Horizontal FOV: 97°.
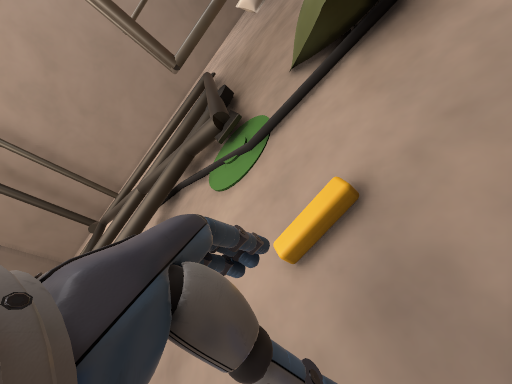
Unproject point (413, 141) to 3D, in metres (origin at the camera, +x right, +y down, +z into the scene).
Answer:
(0.160, -0.051, 0.228)

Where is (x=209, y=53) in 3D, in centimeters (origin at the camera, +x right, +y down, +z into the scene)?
(-51.8, -154.3, 250.4)

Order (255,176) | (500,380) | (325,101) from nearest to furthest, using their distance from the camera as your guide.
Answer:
1. (500,380)
2. (325,101)
3. (255,176)

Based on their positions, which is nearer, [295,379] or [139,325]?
[139,325]

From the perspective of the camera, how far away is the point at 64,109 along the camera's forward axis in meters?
2.318

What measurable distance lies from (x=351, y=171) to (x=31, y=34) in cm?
308.6

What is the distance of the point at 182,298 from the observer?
7.0 cm

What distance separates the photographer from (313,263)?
24.3cm

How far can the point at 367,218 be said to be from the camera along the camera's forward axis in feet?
0.734

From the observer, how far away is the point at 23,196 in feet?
7.524

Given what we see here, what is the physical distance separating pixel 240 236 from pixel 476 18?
0.348 m

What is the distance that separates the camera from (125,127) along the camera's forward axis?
2557 mm

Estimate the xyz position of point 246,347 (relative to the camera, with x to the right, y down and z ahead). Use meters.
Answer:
(-0.003, 0.052, 0.076)

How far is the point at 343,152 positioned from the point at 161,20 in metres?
2.787

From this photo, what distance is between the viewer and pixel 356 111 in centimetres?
31.4

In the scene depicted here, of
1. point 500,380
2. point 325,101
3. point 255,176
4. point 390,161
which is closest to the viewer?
point 500,380

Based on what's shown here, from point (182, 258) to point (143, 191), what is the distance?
1.052 meters

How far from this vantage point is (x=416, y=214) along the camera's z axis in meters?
0.193

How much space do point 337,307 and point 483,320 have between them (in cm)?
9.6

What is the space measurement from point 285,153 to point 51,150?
3.070 m

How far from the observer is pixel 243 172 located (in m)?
0.470

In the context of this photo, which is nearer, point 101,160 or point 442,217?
point 442,217
